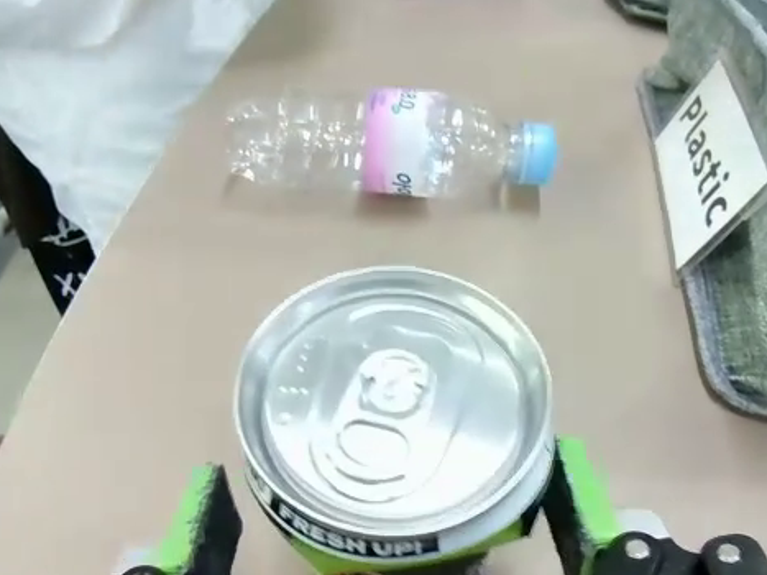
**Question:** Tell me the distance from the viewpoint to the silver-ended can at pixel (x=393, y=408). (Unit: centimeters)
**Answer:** 9.7 centimeters

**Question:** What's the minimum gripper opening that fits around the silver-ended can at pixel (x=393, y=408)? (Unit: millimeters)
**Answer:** 53 millimeters

